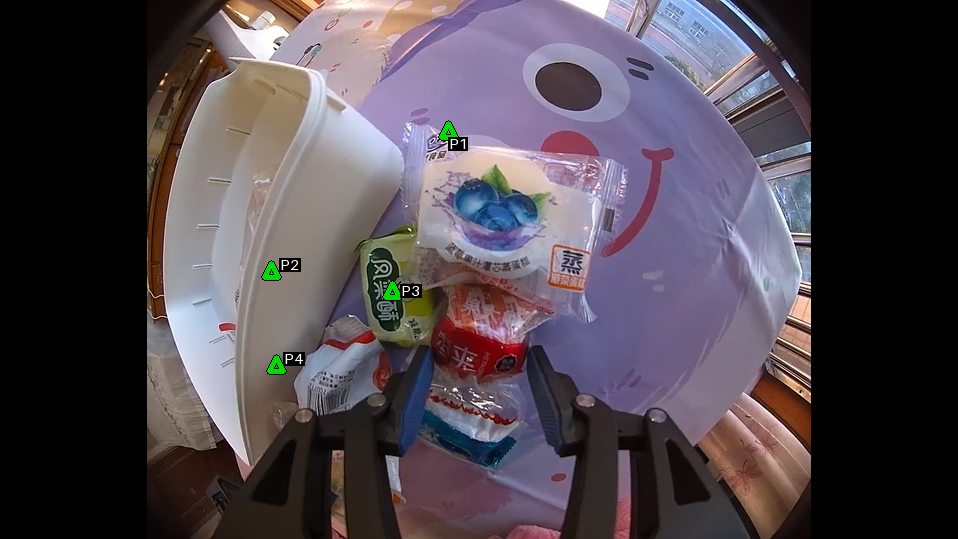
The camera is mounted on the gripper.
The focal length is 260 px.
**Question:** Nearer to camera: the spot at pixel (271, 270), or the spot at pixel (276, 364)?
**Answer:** the spot at pixel (271, 270)

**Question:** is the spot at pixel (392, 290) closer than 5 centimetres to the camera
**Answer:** nope

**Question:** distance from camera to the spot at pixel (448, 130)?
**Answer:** roughly 12.8 centimetres

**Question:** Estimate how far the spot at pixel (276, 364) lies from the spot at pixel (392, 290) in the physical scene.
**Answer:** roughly 9.0 centimetres

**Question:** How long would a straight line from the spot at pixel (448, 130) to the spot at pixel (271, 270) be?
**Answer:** roughly 11.8 centimetres

